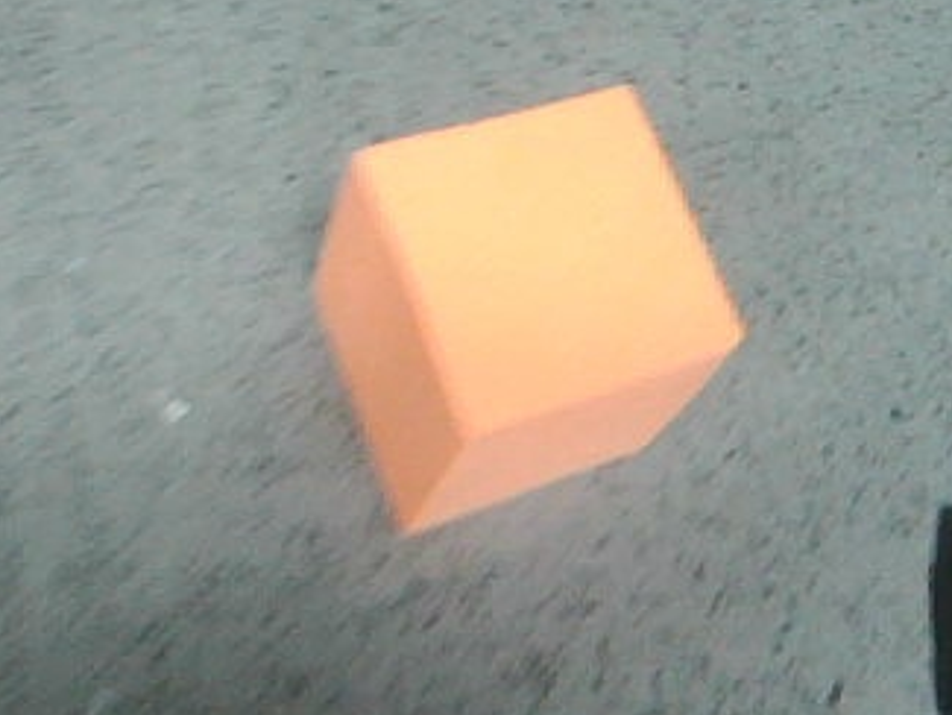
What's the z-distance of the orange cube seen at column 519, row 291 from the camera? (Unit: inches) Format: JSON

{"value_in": 10.3}

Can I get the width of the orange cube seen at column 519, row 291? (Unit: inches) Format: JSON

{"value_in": 3.2}

